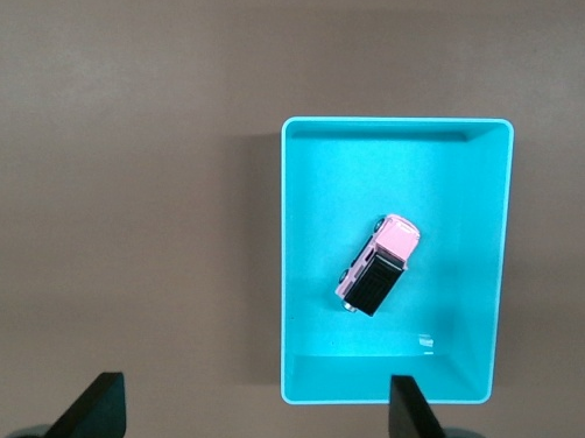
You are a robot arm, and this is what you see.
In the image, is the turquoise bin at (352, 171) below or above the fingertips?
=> Above.
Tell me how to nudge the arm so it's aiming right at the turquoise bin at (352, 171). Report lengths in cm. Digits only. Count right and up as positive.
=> [9.2, 7.4]
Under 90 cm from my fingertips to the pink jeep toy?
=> Yes.
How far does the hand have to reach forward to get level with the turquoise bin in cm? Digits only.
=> 42.0
